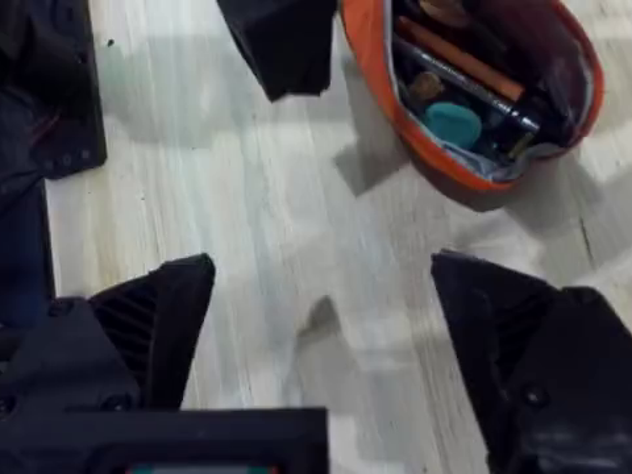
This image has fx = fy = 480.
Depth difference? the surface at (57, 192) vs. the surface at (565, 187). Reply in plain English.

Behind the surface at (565, 187), at a greater camera distance, sits the surface at (57, 192), by 112 millimeters.

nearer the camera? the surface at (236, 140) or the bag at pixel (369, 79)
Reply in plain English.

The surface at (236, 140) and the bag at pixel (369, 79) differ in depth, and the closer of them is the bag at pixel (369, 79).

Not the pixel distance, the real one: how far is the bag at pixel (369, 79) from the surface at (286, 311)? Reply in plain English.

The distance of the bag at pixel (369, 79) from the surface at (286, 311) is about 191 millimeters.

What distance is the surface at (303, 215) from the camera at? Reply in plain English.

Looking through the camera, the surface at (303, 215) is about 399 millimeters away.

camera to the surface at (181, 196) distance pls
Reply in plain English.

From the lens, the surface at (181, 196) is about 429 millimeters away.

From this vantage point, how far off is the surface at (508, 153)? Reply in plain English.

The camera depth at the surface at (508, 153) is 344 millimeters.

